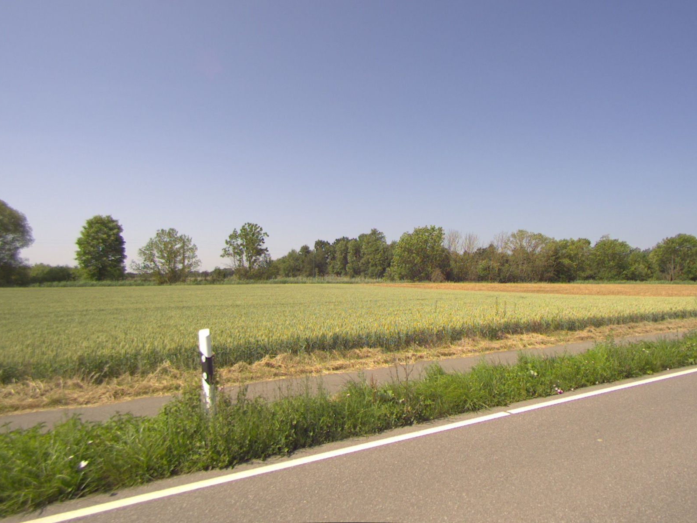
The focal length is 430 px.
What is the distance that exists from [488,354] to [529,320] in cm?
494

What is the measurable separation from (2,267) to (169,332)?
8669 centimetres

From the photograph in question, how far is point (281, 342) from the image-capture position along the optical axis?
9630 mm

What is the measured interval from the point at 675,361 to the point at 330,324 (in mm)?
7150

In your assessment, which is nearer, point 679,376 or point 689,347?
point 679,376

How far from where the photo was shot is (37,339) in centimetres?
922

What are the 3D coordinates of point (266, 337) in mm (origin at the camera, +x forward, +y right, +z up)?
(9613, -1834, -1645)

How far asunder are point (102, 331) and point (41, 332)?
6.39 ft

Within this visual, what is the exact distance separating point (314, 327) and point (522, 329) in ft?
22.3

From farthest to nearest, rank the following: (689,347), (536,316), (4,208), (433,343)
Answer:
(4,208), (536,316), (433,343), (689,347)

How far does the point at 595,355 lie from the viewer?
700 centimetres

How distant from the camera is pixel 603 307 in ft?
55.4

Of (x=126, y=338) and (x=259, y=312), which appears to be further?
(x=259, y=312)

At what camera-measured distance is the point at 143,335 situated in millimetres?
9486

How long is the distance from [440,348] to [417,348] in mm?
540

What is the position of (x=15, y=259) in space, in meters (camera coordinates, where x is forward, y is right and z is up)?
(76.42, -58.82, 0.39)

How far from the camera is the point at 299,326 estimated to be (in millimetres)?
10902

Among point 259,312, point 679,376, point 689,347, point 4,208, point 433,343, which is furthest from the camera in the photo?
point 4,208

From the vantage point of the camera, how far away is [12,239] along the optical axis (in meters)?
80.0

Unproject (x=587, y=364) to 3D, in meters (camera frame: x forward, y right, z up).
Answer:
(6.67, 3.75, -1.54)

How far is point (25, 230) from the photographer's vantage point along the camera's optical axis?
79.5 m

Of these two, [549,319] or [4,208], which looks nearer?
[549,319]

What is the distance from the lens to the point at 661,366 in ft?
23.4
